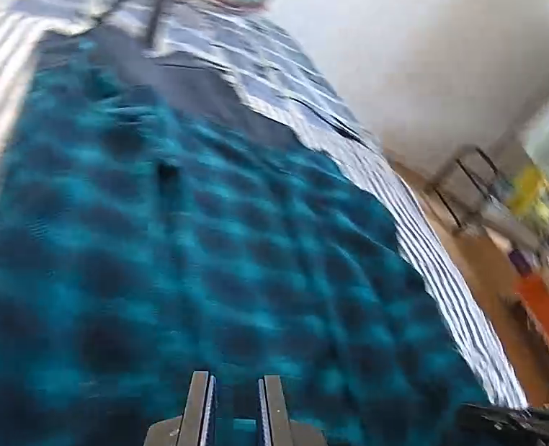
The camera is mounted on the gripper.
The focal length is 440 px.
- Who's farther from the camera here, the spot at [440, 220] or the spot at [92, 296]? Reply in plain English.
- As for the spot at [440, 220] and the spot at [92, 296], the farther away is the spot at [440, 220].
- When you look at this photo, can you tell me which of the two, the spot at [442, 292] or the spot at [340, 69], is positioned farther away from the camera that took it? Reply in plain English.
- Seen from the camera, of the spot at [442, 292] and the spot at [340, 69] the further one is the spot at [340, 69].
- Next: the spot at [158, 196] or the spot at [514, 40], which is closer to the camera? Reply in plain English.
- Between the spot at [158, 196] and the spot at [514, 40], the one more in the foreground is the spot at [158, 196].
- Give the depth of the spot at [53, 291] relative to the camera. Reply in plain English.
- Looking through the camera, the spot at [53, 291] is about 24.1 cm away.
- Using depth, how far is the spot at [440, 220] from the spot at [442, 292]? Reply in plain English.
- Measured point to point, the spot at [440, 220] and the spot at [442, 292] are 177.1 cm apart.
